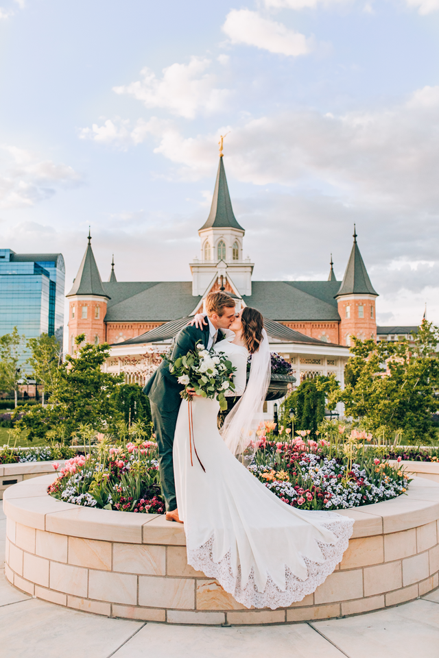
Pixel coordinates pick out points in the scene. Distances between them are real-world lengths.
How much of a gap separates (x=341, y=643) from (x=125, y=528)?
1.80 m

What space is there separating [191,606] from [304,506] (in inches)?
53.4

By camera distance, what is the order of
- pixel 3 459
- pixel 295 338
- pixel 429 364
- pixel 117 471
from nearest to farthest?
pixel 117 471
pixel 3 459
pixel 429 364
pixel 295 338

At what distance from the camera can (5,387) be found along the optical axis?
46.2 metres

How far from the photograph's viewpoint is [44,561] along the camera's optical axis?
419 cm

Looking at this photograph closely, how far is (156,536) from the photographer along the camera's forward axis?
377cm

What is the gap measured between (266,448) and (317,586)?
2.76 metres

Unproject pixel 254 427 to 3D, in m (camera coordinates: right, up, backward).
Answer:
(0.34, -0.96, -4.62)

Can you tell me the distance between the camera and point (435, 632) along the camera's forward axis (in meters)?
3.58

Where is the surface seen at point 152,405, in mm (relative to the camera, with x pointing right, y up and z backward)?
(-584, -668, -4145)

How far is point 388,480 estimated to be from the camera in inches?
203

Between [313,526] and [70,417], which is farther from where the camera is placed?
[70,417]

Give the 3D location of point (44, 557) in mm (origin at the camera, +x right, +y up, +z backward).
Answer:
(-1547, -2019, -4188)

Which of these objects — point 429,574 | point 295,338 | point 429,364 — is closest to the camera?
point 429,574

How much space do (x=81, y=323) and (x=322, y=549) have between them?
4587 centimetres

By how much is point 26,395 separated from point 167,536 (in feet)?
217

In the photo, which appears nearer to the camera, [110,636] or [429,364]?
[110,636]

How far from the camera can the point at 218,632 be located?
3.56 meters

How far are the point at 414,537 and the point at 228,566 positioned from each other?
70.5 inches

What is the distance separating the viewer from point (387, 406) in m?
11.1

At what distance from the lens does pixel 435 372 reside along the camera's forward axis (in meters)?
11.3

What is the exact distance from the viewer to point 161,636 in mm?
3484

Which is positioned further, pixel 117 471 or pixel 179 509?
pixel 117 471
